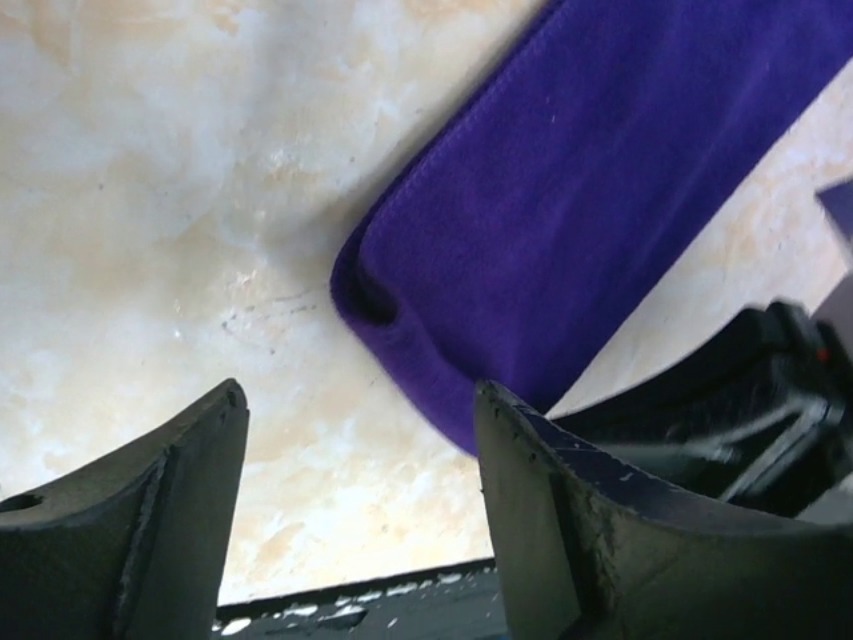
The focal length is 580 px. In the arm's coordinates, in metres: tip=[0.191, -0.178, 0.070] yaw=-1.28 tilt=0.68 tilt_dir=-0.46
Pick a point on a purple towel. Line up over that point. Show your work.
Purple towel: pixel (527, 230)
Spot straight below the gripper: (271, 316)
Gap right in the picture ≈ 0.103 m
Gap up in the picture ≈ 0.021 m
Picture right, in the arm's axes = (cos(yaw), sin(yaw)) = (cos(-1.28), sin(-1.28)) = (0.287, -0.958)
Picture up, in the arm's axes = (-sin(yaw), cos(yaw)) = (0.958, 0.287)
Move = gap right · picture right + gap up · picture up = 0.103 · (0.287, -0.958) + 0.021 · (0.958, 0.287) = (0.050, -0.093) m
New position = tip + move = (0.191, -0.178) + (0.050, -0.093) = (0.241, -0.271) m
Distance to move = √(0.050² + (-0.093)²) = 0.106 m
Lined up to begin with (within 0.02 m)? 0.106 ≥ 0.02, so no
